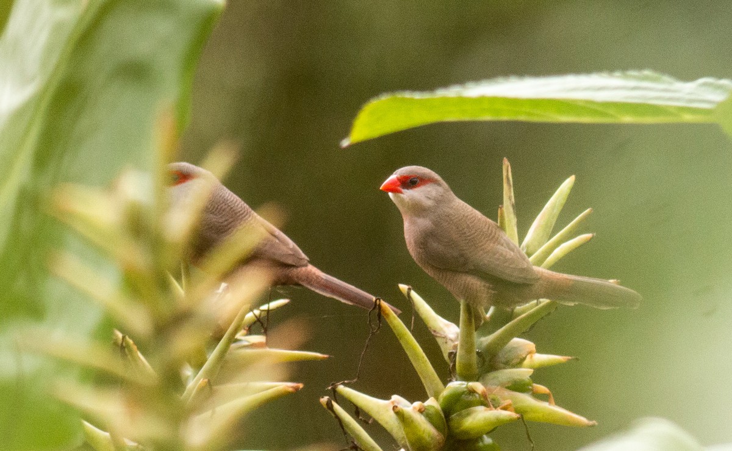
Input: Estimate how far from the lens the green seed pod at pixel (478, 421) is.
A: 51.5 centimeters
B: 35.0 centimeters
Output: B
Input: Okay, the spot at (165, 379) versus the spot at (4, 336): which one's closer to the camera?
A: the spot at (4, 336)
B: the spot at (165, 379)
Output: B
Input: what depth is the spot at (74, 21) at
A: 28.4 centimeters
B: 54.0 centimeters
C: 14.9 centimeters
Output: A
